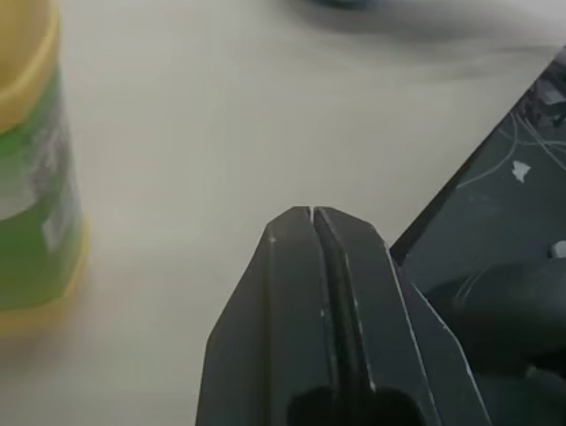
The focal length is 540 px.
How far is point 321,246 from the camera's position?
7.8cm

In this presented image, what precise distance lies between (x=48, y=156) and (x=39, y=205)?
0.018m

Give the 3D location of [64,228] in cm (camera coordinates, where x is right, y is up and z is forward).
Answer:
(-8.3, -0.6, 20.2)

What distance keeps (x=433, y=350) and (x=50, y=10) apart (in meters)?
0.146

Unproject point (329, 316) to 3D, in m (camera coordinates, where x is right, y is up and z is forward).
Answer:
(0.006, -0.013, 0.066)

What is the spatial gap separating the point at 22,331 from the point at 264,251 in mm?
199

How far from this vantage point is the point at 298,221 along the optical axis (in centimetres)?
8.5

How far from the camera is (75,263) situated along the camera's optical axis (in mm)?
238

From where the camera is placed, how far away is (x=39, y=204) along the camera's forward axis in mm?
173

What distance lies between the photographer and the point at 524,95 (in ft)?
1.414

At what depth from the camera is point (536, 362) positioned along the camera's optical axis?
1.468 ft

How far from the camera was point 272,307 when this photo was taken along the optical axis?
66 millimetres

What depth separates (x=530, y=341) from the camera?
0.430 metres

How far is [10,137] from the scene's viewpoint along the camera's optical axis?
0.145m

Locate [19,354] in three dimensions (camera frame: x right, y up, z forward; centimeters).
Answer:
(-11.4, -6.1, 23.0)
